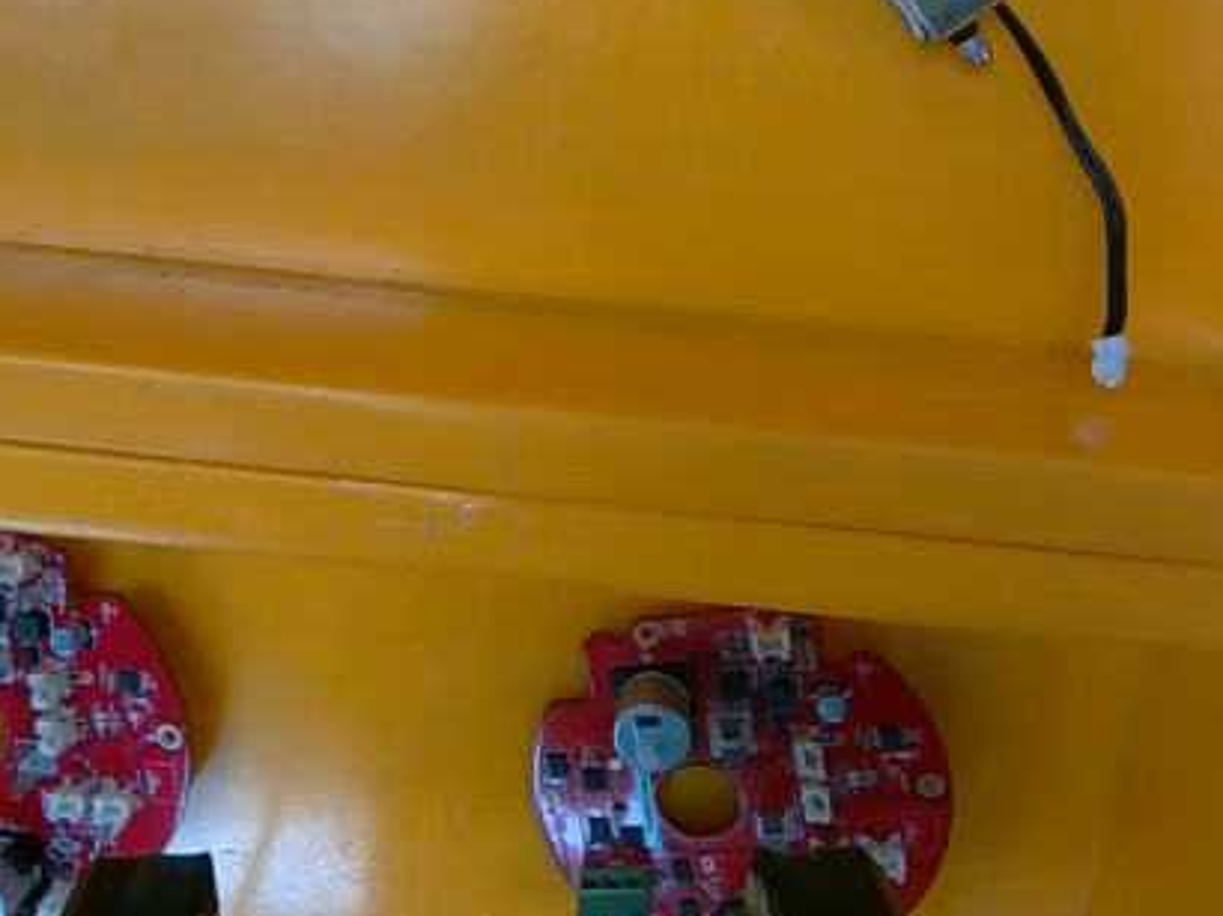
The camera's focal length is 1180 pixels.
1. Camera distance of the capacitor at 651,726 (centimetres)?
About 24.3 cm
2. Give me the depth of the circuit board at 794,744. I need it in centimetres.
About 25.3 cm
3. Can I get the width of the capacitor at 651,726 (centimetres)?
About 1.5 cm
